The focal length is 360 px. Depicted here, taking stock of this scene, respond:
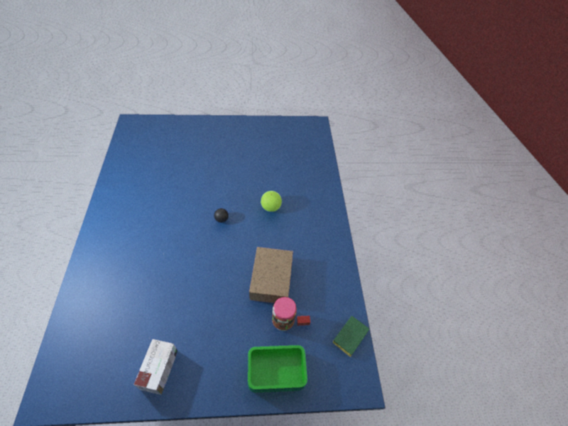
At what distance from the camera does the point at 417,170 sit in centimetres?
267.3

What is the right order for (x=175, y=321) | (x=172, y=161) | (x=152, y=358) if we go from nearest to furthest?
(x=152, y=358) < (x=175, y=321) < (x=172, y=161)

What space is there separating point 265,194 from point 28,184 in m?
1.90

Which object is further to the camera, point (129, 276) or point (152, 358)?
point (129, 276)

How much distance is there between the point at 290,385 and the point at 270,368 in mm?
92

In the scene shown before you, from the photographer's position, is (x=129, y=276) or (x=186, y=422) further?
(x=186, y=422)

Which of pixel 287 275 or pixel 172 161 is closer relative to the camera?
pixel 287 275

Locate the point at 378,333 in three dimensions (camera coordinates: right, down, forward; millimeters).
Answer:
(501, 641, 1921)

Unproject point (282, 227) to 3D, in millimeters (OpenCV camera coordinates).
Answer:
(-4, 57, 1410)

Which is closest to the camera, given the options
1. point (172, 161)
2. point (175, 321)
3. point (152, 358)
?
point (152, 358)

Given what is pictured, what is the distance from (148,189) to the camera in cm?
148.9

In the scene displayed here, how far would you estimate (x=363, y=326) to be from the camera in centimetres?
116.4

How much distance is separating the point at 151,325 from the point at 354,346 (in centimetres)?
64.8

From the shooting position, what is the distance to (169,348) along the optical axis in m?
1.05

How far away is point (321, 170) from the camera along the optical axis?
1605 mm

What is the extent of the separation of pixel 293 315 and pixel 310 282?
198 millimetres

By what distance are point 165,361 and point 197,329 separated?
0.488 ft

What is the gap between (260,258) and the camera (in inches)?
49.15

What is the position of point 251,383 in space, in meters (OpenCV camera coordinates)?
(-0.095, 0.504, 1.065)

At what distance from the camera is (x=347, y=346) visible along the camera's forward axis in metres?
1.12

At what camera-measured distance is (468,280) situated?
2.14m

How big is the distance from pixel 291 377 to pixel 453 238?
1667mm

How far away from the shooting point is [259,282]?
1195 millimetres
